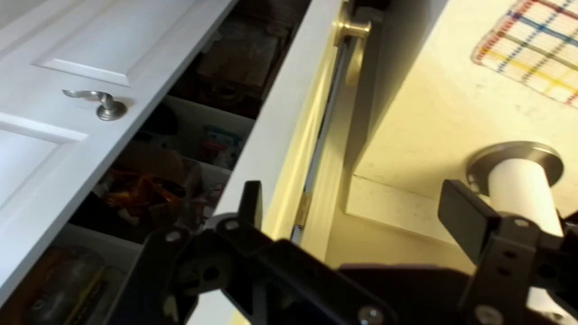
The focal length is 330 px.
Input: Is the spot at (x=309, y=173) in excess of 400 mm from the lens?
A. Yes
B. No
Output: A. Yes
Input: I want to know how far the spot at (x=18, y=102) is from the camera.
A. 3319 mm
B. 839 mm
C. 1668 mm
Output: B. 839 mm
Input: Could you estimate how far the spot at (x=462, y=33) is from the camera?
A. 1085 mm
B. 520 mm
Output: B. 520 mm
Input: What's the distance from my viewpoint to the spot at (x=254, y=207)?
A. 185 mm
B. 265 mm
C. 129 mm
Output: C. 129 mm
